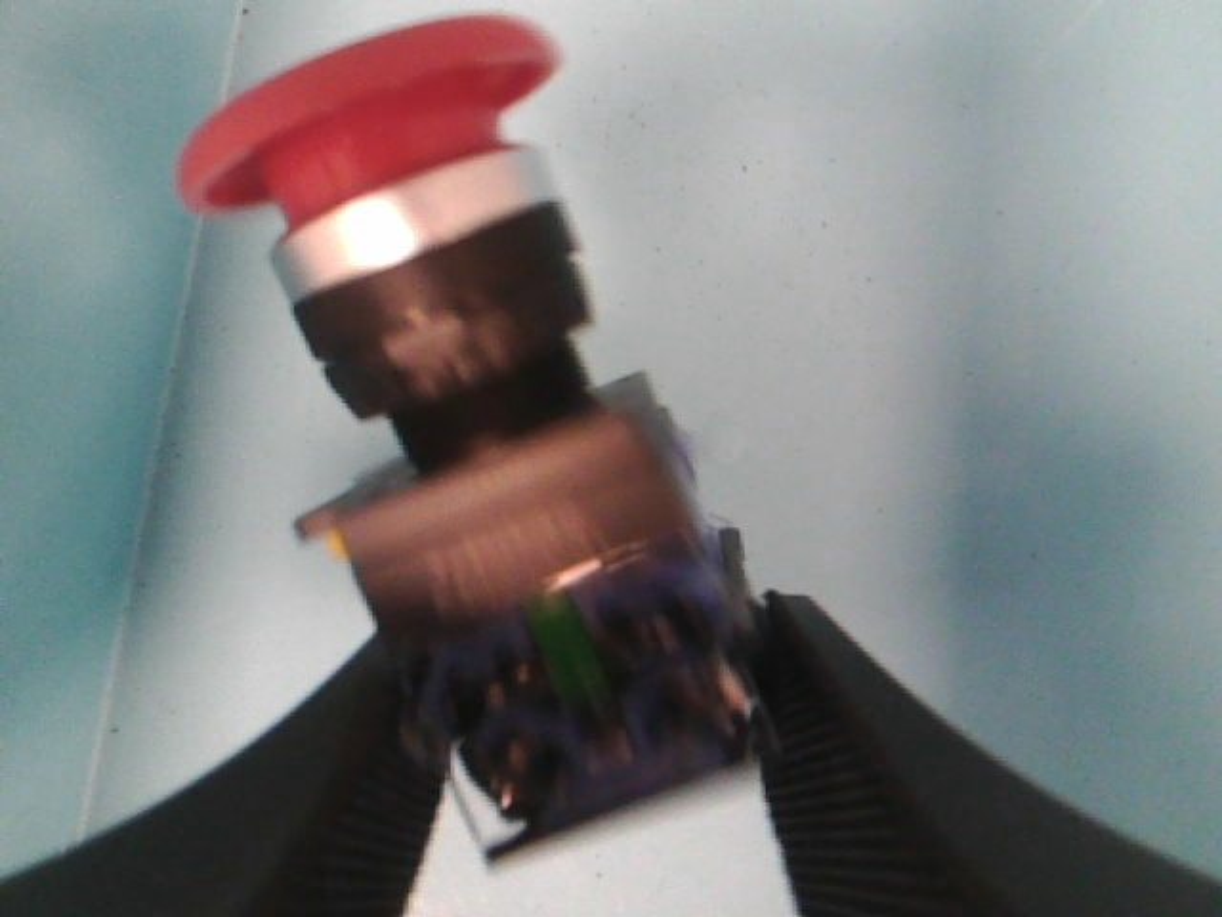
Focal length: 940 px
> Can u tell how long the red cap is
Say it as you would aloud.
forty-one millimetres
